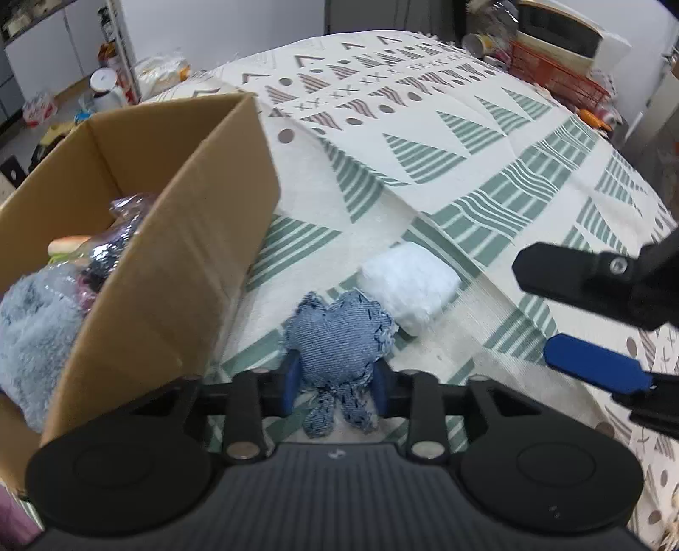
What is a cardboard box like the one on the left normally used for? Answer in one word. Storage
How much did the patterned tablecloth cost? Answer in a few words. Can't tell from the photo
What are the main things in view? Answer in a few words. Cardboard box, denim item, white fluffy item, patterned tablecloth, gripper
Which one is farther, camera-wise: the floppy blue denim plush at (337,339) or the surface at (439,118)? the surface at (439,118)
